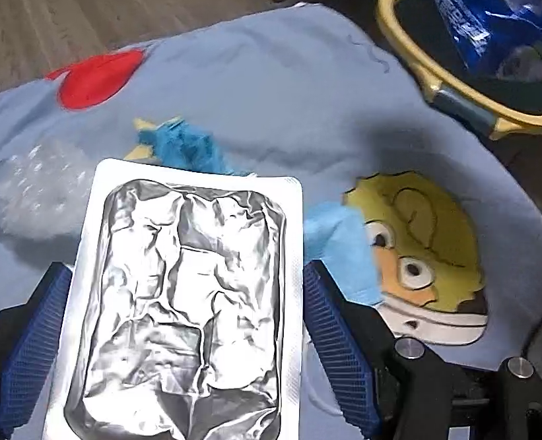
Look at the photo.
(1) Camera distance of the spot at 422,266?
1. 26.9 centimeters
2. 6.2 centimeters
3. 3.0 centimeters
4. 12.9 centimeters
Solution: 1
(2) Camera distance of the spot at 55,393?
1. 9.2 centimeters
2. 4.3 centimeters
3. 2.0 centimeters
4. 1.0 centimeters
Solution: 1
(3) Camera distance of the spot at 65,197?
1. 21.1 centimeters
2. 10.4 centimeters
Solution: 1
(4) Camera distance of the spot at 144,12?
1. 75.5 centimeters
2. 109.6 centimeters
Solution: 1
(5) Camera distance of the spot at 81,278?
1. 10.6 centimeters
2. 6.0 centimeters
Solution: 1
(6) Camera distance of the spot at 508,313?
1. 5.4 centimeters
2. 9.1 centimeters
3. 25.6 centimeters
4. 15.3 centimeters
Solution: 3
